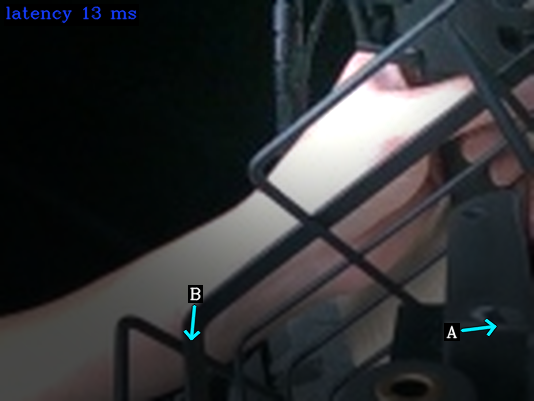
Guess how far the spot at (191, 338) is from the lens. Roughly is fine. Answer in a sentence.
The camera is separated from the spot at (191, 338) by 210 mm.
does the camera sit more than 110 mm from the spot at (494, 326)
No.
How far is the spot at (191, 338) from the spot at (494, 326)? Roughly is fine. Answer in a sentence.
Going straight from the spot at (191, 338) to the spot at (494, 326) covers 142 mm.
